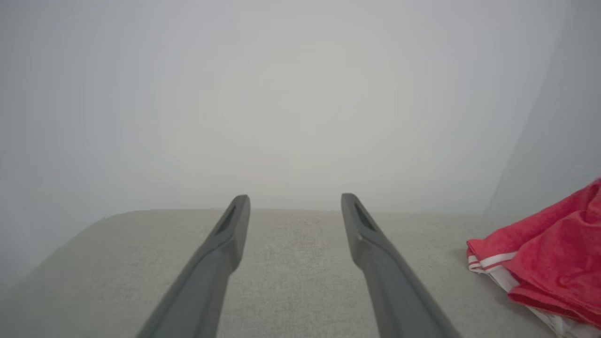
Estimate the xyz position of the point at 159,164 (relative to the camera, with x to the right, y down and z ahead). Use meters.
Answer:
(-0.320, 0.004, 0.535)

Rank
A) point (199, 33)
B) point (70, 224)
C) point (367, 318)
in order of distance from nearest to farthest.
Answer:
1. point (367, 318)
2. point (199, 33)
3. point (70, 224)

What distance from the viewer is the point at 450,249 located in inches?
13.13

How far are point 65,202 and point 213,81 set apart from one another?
0.496 meters

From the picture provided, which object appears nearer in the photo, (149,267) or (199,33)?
(149,267)

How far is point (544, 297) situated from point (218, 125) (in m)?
0.569

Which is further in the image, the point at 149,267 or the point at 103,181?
the point at 103,181

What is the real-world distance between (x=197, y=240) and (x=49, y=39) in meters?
0.473

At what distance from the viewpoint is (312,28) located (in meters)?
0.440

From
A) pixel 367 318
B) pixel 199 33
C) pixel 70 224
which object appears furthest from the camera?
pixel 70 224

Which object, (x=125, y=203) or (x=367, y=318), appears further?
(x=125, y=203)

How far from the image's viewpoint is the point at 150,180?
550mm

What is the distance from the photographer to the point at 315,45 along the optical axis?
45.7 centimetres

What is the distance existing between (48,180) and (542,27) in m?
1.185

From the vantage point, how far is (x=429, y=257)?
0.317 m

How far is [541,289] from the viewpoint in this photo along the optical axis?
23.2 centimetres

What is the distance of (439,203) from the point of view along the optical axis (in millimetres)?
662

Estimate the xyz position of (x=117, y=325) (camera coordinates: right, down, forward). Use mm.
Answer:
(-180, 162, 221)

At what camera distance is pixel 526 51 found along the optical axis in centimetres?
49.3

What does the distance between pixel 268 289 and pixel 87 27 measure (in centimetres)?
54.7

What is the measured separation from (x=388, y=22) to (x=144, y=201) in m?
0.682

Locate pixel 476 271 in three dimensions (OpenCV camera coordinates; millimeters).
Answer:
(235, 143, 294)

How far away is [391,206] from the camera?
2.097 ft
